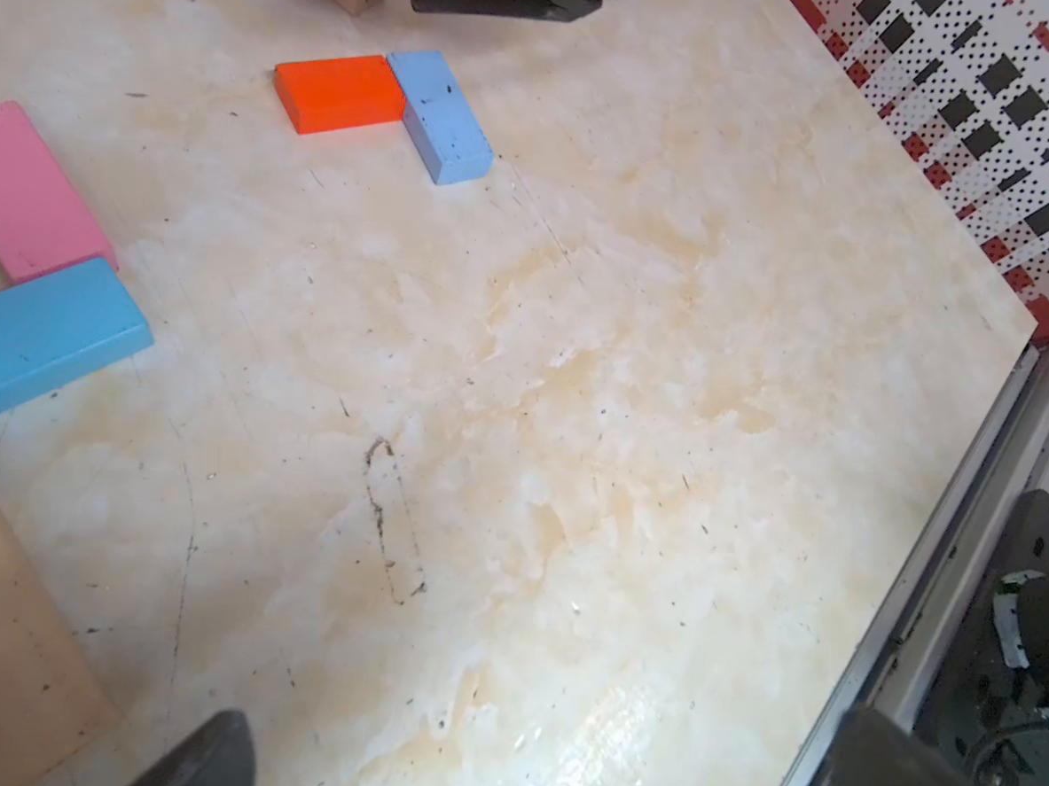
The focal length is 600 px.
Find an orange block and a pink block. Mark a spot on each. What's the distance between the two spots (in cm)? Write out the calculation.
Orange block: pixel (347, 91), depth ≈ 26.3 cm
Pink block: pixel (3, 173), depth ≈ 19.3 cm
Gap in the image plane ≈ 10.6 cm
Depth gap = 26.3 - 19.3 = 7.0 cm
Straight-line distance = √(gap in the image plane² + depth gap²) = √(10.6² + 7.0²) = 12.7 cm
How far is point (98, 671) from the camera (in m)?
0.17
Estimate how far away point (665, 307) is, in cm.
31.3
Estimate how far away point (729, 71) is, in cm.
41.8
